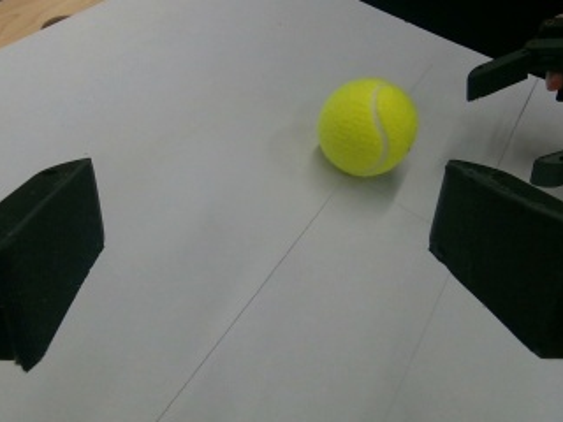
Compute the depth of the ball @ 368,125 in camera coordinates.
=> 9.4 in
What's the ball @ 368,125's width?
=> 2.4 in
